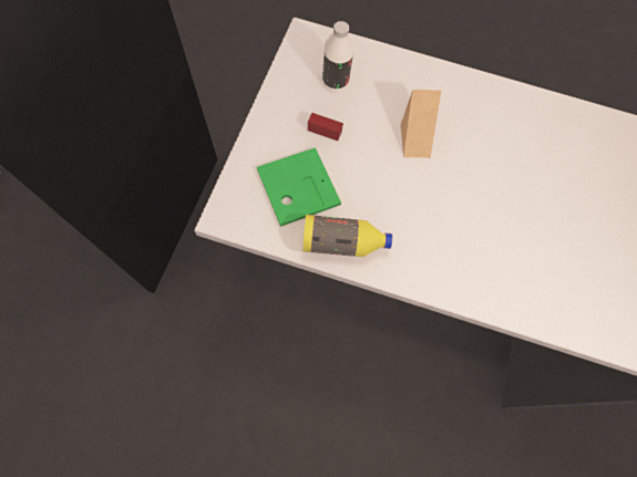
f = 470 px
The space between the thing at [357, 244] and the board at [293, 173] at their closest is 1.6 centimetres.
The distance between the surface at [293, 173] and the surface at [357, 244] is 21.4 centimetres.
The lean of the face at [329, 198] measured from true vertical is 89 deg.
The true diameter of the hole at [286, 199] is 2.2 centimetres.
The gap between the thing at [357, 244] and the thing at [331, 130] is 19.6 centimetres.
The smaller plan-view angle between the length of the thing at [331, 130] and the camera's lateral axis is 21 deg.
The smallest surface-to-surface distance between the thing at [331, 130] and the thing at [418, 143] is 12.9 centimetres.
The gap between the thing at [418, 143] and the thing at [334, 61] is 14.9 centimetres.
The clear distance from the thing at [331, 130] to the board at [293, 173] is 3.9 centimetres.
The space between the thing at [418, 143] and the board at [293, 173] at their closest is 16.9 centimetres.
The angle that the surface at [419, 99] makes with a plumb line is 35 deg.
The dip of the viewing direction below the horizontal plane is 69 deg.
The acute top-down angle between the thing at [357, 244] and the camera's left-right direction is 5 deg.
